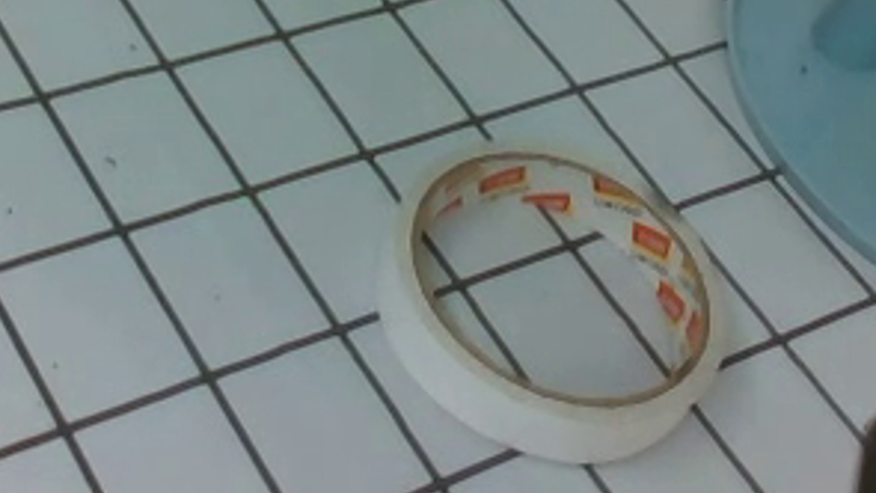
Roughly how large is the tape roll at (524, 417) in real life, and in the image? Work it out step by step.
Physical size ≈ 8.6 cm
Edge pixels: (398, 214), (701, 395)
Size in the image = √((701 − 398)² + (395 − 214)²) = 353 px
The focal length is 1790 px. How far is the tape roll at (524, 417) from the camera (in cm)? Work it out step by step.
Distance = focal length × physical size / size in the image = 1790 × 8.6 / 353 = 43.6 cm
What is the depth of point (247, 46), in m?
0.514
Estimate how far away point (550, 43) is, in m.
0.547
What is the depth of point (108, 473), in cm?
41.1
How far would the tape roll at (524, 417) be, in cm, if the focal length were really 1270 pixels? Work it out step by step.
Distance = focal length × physical size / size in the image = 1270 × 8.6 / 353 = 30.9 cm
